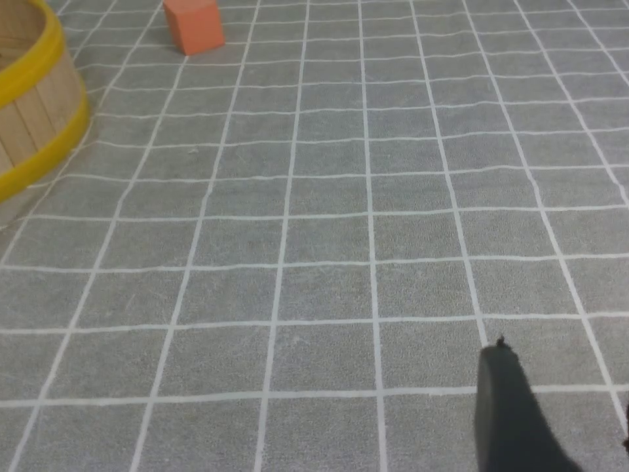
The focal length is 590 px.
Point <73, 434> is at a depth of 25.5 centimeters.
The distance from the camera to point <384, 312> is 28.0 centimeters.
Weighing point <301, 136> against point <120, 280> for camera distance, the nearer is point <120, 280>.
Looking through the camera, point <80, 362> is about 28.4 centimeters away.
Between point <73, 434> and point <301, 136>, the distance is 22.9 centimeters.
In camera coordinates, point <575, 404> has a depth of 23.6 centimeters.
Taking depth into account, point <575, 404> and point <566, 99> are 25.2 centimeters apart.
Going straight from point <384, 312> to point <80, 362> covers 14.4 centimeters.
